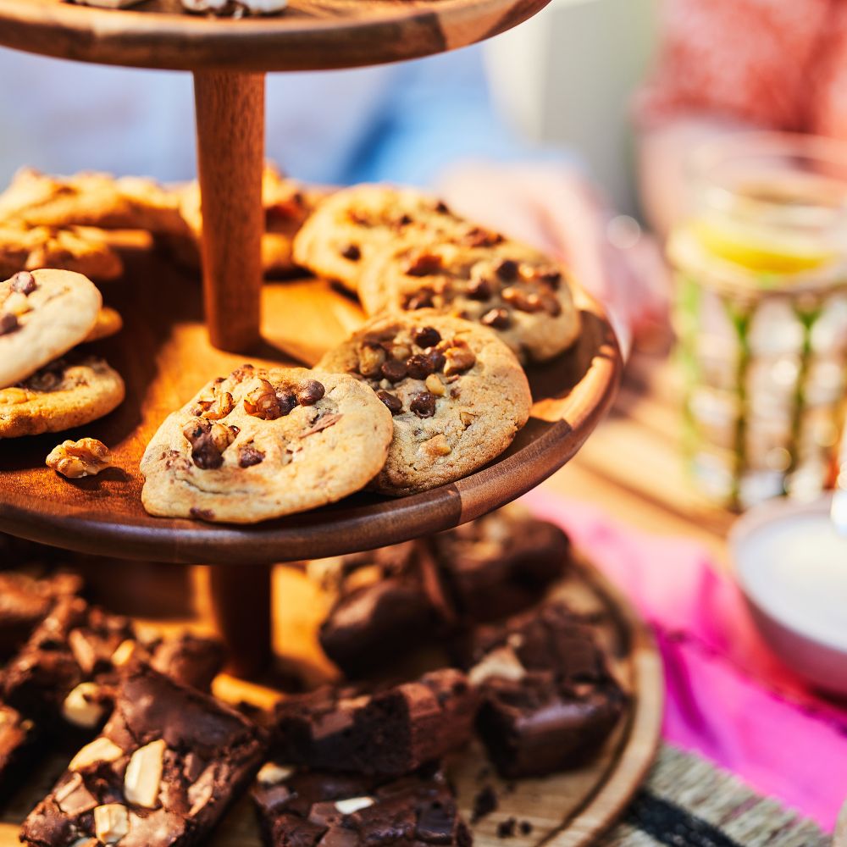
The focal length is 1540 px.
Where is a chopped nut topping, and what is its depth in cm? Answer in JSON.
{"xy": [80, 458], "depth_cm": 48.3}
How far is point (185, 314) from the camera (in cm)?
58.9
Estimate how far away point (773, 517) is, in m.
0.74
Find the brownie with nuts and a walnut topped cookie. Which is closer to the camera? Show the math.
Brownie with nuts: at (378, 724), depth ≈ 57.8 cm
Walnut topped cookie: at (266, 446), depth ≈ 48.1 cm
Compare the depths: 48.1 < 57.8
Answer: walnut topped cookie
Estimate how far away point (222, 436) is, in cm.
48.0
